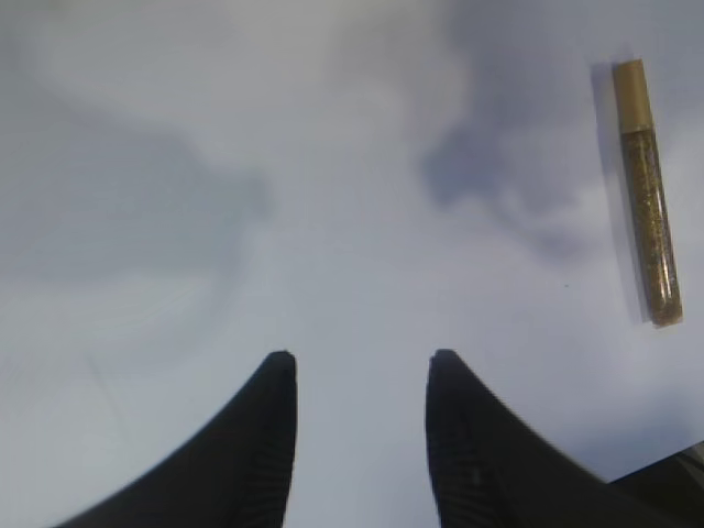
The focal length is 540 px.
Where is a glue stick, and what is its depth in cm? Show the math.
Location: (646, 194)
Edge pixels: (627, 62), (666, 325)
Size in the image = √((666 − 627)² + (325 − 62)²) = 266 px
Actual size ≈ 12.7 cm
Distance = focal length × actual size / size in the image = 540 × 12.7 / 266 = 25.8 cm
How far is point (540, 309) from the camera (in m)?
0.267
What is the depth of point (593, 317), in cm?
27.2
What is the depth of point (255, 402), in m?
0.094
